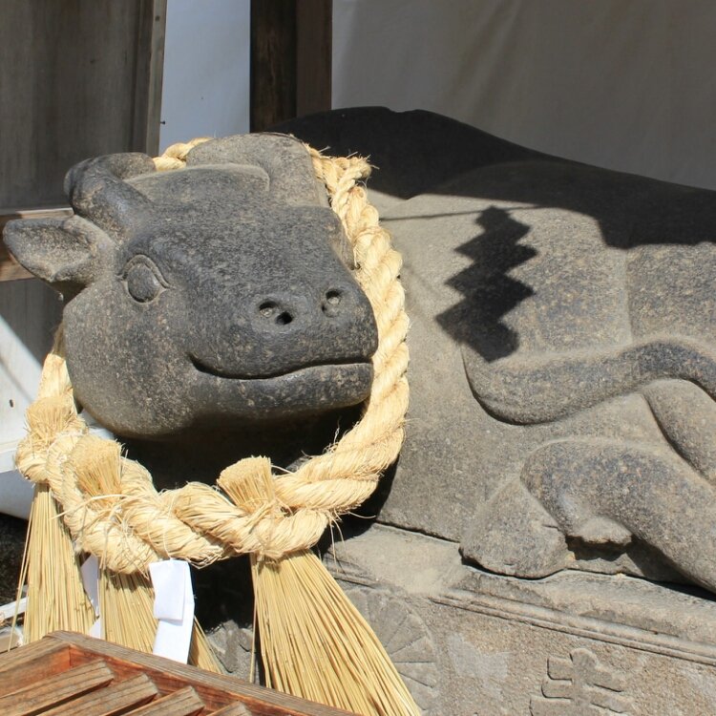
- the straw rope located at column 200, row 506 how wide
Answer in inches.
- about 21.7 inches
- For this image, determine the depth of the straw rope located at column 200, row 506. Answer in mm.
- about 2090 millimetres
